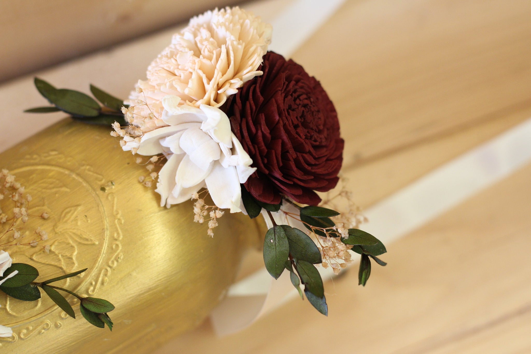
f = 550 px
Which is nearer to us in this shot, the green eucalyptus leaf at (68, 99) or the burgundy sola wood flower at (286, 133)?
(1) the burgundy sola wood flower
(2) the green eucalyptus leaf
Answer: (1)
The eucalyptus sprig at (306, 250) — depth?
(1) 50.7 cm
(2) 18.0 cm
(3) 30.2 cm
(4) 10.7 cm
Answer: (2)
Please report the distance between the lens and the cream sola wood flower at (203, 64).
(1) 17.6 cm
(2) 9.2 cm
Answer: (1)
hey which is further back, the spot at pixel (98, 26) or the spot at pixel (105, 276)
(1) the spot at pixel (98, 26)
(2) the spot at pixel (105, 276)
Answer: (1)
Tell me the distance from the camera to the dried baby's breath sprig at (206, 212).
(1) 8.9 cm
(2) 18.5 cm
(3) 6.2 cm
(4) 12.9 cm
Answer: (2)
How far from the camera would you say the spot at pixel (292, 146) is?
(1) 17.9 cm
(2) 28.2 cm
Answer: (1)
the depth at the floral arrangement at (240, 145)?
(1) 79.9 cm
(2) 17.1 cm
(3) 37.0 cm
Answer: (2)
